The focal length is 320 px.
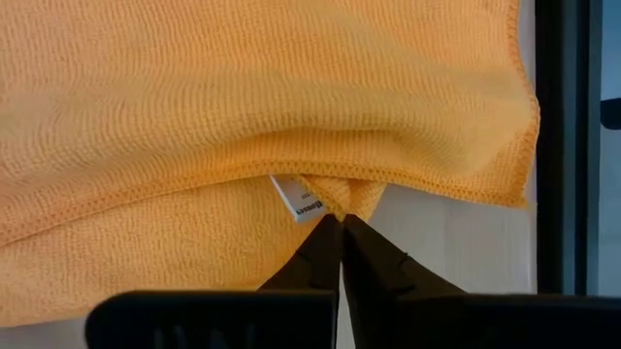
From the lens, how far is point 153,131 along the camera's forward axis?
0.095m

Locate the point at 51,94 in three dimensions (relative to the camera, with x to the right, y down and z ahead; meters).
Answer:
(-0.085, -0.027, 0.101)

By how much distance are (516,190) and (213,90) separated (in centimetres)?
12.0

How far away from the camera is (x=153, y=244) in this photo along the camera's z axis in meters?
0.110

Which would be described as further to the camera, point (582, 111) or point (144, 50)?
point (582, 111)

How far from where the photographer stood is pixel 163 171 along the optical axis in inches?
4.11

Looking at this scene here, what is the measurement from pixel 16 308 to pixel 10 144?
0.187 feet

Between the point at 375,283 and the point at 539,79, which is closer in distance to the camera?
the point at 375,283

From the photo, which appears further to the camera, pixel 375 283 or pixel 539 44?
pixel 539 44

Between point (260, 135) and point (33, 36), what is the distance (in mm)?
82

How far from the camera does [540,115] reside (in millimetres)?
141

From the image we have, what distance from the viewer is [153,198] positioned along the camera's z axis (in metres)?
0.109

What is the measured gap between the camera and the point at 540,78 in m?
0.140

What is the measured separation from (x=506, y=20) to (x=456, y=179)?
6.7 cm

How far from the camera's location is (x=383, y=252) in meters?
0.074

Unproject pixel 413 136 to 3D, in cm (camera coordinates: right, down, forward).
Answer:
(3.5, -1.4, 10.9)

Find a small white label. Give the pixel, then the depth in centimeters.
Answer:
(295,198), 11.2 centimeters

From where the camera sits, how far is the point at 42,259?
0.105 meters
